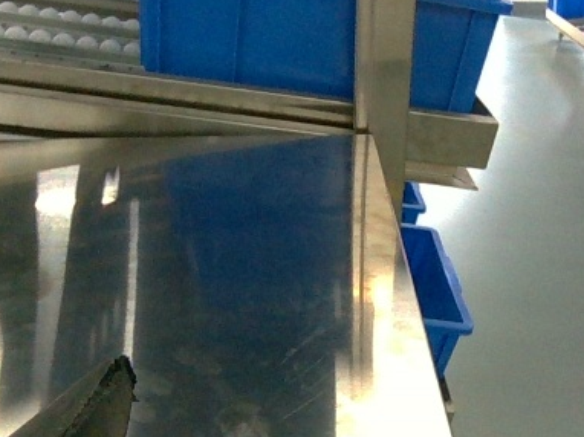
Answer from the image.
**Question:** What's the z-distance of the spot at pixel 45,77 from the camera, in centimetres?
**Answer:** 80.1 cm.

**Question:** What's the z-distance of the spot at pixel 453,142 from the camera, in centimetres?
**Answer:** 83.2 cm.

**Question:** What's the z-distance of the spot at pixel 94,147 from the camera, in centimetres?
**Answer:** 75.7 cm.

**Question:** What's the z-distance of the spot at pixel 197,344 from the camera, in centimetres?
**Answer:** 42.6 cm.

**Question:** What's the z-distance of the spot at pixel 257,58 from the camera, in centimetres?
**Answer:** 83.0 cm.

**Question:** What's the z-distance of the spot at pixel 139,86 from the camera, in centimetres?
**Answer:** 80.1 cm.

